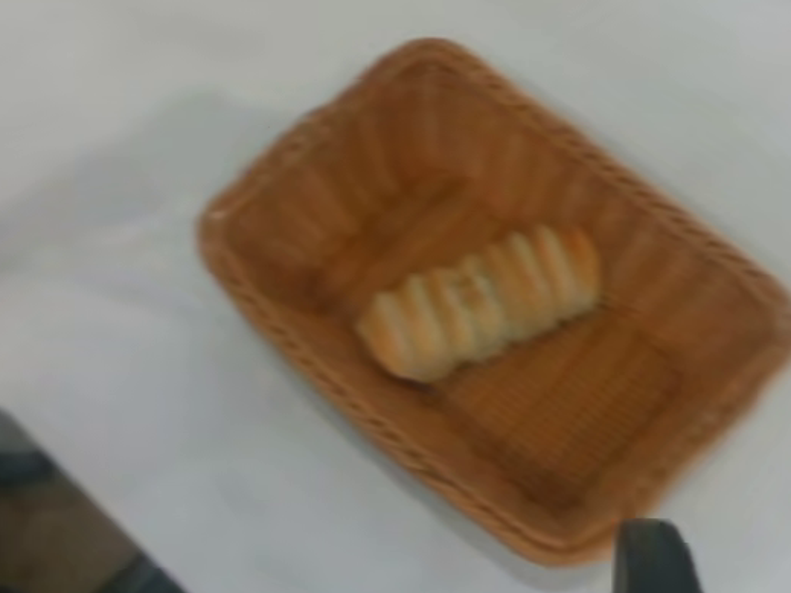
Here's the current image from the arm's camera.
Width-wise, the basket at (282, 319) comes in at 28.3 cm.
